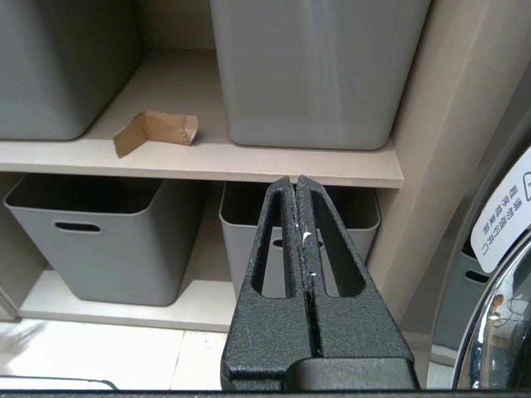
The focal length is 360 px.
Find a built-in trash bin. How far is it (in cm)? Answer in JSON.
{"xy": [110, 225], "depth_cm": 59.6}
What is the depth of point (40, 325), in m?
0.784
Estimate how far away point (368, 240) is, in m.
0.577
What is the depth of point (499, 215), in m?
0.253
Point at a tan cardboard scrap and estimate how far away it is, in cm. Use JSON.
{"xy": [156, 126], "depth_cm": 51.9}
